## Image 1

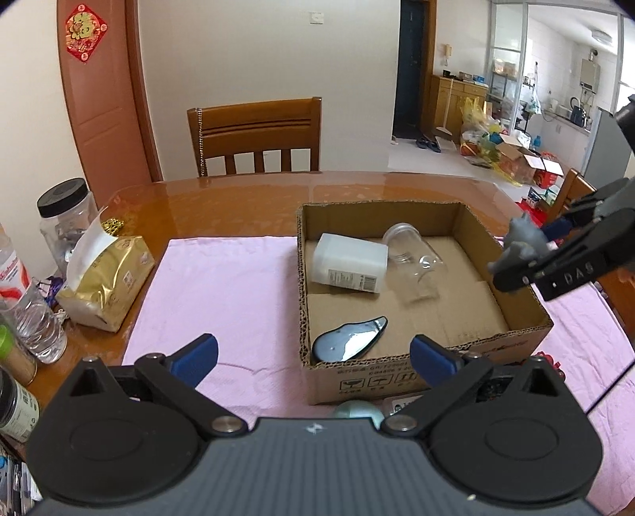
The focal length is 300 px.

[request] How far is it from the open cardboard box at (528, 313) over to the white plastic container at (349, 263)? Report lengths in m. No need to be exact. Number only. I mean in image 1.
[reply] 0.21
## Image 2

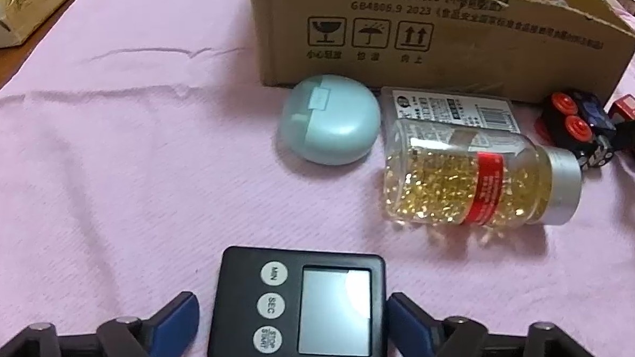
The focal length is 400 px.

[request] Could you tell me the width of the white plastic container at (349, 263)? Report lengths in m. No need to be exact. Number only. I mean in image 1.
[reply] 0.08
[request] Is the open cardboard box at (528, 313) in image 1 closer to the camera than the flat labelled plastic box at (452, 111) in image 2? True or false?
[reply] false
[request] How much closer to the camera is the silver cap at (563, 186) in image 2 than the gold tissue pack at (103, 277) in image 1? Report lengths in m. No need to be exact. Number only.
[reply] 0.15
